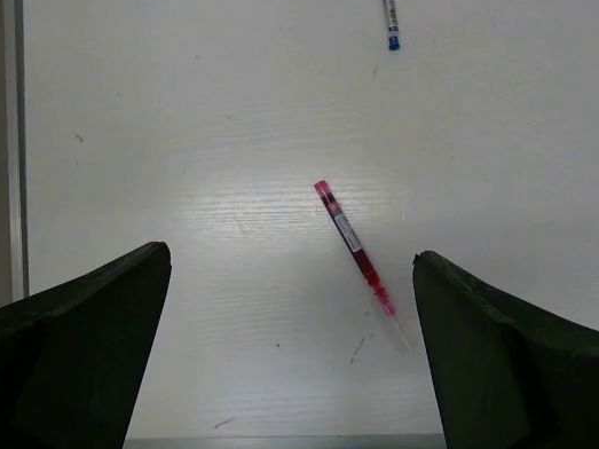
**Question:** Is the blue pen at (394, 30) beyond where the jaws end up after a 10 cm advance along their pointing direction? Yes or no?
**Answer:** yes

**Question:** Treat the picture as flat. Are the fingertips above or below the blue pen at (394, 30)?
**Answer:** In the picture, the fingertips are below the blue pen at (394, 30).

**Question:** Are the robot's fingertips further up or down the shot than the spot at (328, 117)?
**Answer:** In the shot, the robot's fingertips appear further down.

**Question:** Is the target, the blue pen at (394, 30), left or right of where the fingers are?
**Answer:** Pretty sure it's right.

